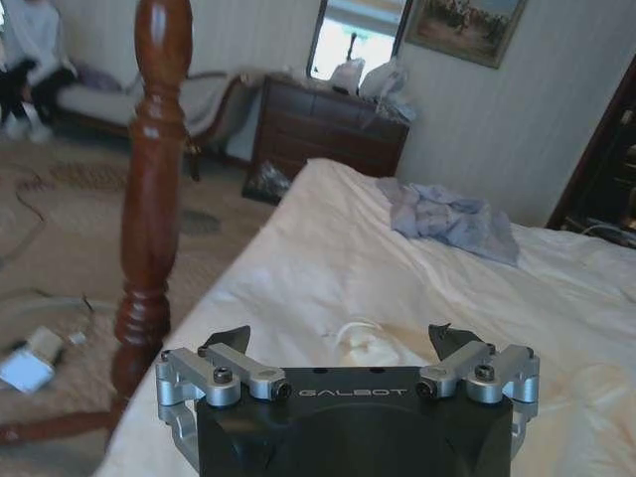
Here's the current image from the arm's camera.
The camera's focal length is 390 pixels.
Checking: how far is point [229, 241] from my camera right now? Round it. Answer: Close to 2.2 meters.
What's the depth of point [231, 62] in this frame? Round it. Answer: The depth is 3.4 meters.
Can you tell how far point [270, 144] is from the camera? Round it. Answer: It's 3.1 meters away.
Depth of point [109, 284] from the viewer? Round it. Answer: Roughly 1.6 meters.
How far is point [109, 284] from point [160, 327]? Round it. Answer: approx 1.0 meters
How far back from the lens is point [191, 265]? Round it. Answer: It's 1.9 meters away.
Say the depth of point [619, 125]. Round it. Answer: Approximately 3.1 meters.
